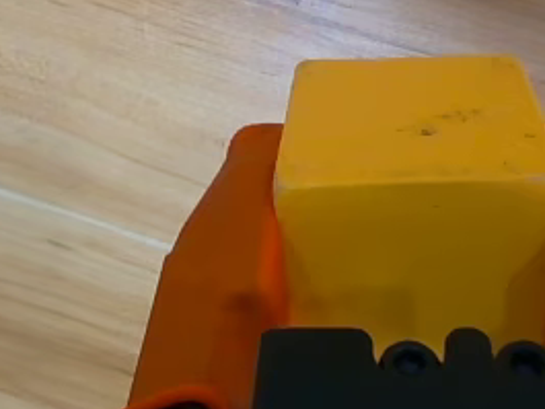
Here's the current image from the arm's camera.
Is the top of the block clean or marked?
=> Marked with small dark scuffs
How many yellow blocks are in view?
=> One
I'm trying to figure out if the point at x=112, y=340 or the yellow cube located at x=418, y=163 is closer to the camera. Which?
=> yellow cube located at x=418, y=163
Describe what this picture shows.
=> A close-up of a yellow block beside an orange part, with a black piece at the bottom edge and a light wood-grain surface behind.
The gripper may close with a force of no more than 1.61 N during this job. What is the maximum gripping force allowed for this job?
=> 1.61 N
